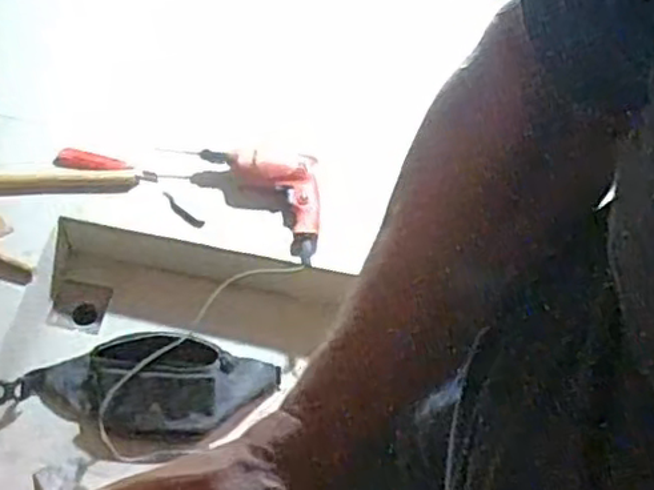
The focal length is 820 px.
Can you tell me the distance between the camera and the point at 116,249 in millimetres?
1459

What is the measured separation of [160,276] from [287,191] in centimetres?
28.5

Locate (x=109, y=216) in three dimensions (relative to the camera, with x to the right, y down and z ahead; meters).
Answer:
(-0.389, -0.051, 1.454)

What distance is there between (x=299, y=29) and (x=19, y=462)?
1.209 metres

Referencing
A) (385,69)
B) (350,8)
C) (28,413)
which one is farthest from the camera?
(385,69)

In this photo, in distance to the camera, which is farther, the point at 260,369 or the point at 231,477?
the point at 260,369

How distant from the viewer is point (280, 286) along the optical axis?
154.0 centimetres

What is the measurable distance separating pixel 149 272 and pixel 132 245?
0.066 meters

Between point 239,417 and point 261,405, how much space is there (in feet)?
0.153

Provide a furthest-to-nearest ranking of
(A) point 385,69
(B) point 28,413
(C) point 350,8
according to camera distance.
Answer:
1. (A) point 385,69
2. (C) point 350,8
3. (B) point 28,413

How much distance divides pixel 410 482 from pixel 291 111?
187.3 cm

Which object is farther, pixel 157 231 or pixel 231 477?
pixel 157 231

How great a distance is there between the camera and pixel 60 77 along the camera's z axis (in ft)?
6.362

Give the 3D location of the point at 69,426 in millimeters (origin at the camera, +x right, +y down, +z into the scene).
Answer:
(-436, 308, 1375)

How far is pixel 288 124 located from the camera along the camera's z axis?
88.67 inches

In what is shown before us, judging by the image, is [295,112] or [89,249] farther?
[295,112]

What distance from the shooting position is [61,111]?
194.6 cm

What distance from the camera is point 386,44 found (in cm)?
202.9

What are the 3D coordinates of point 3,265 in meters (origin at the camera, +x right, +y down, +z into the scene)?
(-0.555, 0.035, 1.386)

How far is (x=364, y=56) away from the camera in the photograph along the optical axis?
2.065 metres

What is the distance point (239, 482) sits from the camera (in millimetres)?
336

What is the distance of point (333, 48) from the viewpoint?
2031 mm

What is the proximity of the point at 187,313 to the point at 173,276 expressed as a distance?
0.260 feet
